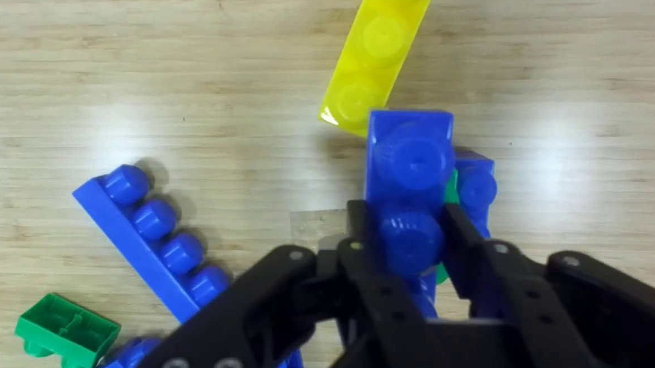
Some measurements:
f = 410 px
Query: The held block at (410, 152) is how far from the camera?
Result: 6 in
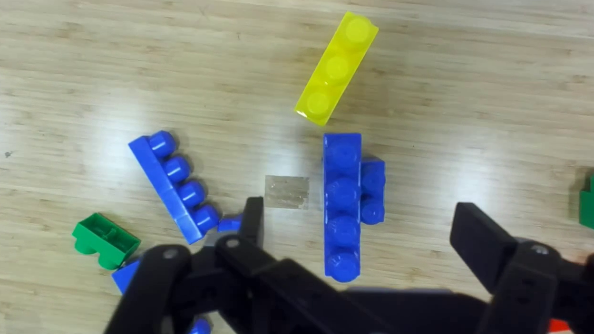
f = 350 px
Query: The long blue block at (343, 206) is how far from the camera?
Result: 11 in
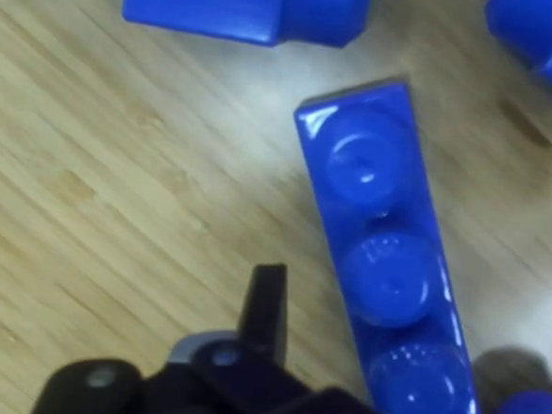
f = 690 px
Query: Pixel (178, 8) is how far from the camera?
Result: 7 in
